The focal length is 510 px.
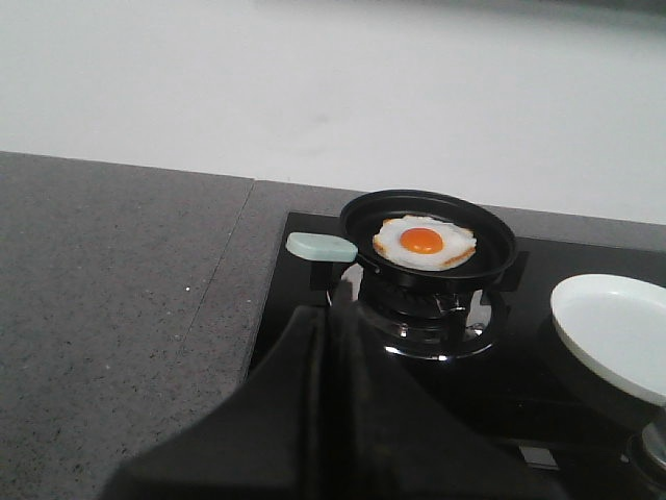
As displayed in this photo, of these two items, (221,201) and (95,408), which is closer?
(95,408)

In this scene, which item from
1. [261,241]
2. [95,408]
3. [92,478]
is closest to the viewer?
[92,478]

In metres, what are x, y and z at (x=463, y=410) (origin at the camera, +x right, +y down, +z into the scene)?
(0.101, 0.144, 0.401)

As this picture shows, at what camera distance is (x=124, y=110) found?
717 mm

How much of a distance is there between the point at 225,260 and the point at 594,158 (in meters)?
0.53

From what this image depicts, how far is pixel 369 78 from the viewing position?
68.3cm

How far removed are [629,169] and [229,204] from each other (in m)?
0.56

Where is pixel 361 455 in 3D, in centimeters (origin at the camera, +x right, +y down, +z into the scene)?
(0.4, 3.1, 6.9)

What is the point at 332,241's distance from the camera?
15.74 inches

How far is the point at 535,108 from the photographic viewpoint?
69.2 cm

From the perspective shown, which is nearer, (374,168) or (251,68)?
(251,68)

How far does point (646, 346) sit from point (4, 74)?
836mm

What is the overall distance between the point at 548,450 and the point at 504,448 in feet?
0.11

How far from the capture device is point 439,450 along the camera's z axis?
0.06 metres

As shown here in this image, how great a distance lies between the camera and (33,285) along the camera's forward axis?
0.49 m

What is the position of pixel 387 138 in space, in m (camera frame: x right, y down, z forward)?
(0.076, -0.126, 0.721)

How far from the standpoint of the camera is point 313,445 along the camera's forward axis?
7.5cm

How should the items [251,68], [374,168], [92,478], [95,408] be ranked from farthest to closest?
[374,168] → [251,68] → [95,408] → [92,478]

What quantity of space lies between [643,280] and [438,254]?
11.97 inches

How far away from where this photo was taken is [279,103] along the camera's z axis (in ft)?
2.31

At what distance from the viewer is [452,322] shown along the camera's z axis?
471 mm

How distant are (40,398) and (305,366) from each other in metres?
0.37

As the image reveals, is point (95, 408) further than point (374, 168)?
No
